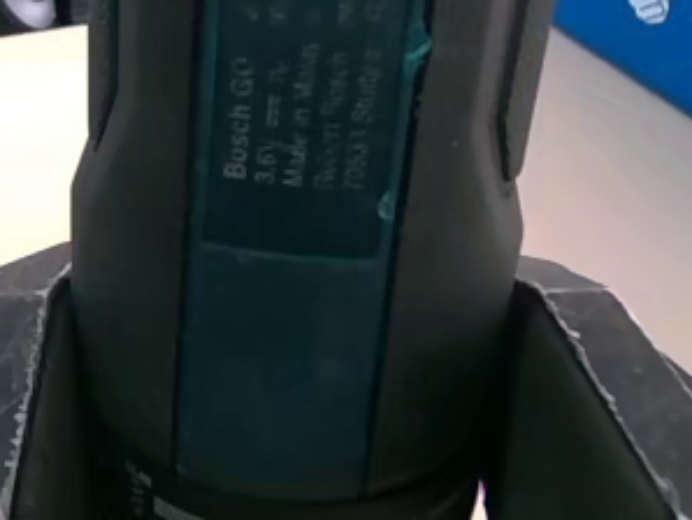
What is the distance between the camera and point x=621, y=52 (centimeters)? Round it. 65cm
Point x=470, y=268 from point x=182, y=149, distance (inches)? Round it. 1in
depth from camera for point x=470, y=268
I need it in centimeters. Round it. 7cm
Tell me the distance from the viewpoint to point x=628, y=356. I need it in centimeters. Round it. 7cm
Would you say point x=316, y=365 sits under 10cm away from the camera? yes
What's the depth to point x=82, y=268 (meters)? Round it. 0.07m
